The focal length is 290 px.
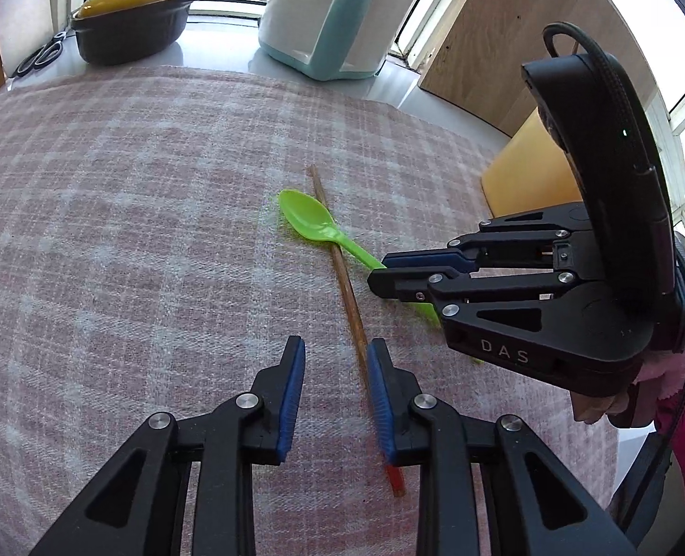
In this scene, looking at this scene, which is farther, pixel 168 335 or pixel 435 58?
pixel 435 58

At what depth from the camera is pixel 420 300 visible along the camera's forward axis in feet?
0.476

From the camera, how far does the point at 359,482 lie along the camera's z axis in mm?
124

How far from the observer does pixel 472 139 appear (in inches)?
13.68

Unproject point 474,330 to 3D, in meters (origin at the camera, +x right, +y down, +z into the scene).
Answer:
(0.049, 0.019, 0.098)

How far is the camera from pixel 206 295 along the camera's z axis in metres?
0.139

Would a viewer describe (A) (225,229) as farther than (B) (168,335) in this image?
Yes

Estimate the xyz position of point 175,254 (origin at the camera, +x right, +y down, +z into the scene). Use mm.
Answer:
(-91, -13, 141)

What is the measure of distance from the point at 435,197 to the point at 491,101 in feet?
1.046

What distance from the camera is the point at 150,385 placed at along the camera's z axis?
0.109 metres

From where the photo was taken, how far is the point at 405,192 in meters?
0.229

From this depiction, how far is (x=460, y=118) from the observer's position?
37.2cm

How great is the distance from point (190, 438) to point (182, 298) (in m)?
0.086

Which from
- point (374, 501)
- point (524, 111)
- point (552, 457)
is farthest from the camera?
point (524, 111)

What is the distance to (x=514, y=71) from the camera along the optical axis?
12.85 inches

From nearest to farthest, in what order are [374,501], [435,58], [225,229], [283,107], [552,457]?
[552,457]
[374,501]
[225,229]
[283,107]
[435,58]

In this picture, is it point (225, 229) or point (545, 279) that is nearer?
point (545, 279)

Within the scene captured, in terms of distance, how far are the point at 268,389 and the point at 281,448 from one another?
0.022 metres

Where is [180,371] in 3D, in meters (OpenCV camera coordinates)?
(-0.077, 0.045, 0.118)

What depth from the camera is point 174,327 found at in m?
0.126

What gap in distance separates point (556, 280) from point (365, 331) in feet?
0.343

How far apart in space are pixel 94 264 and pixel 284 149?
15.5 centimetres

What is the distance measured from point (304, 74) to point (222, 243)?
0.244 meters
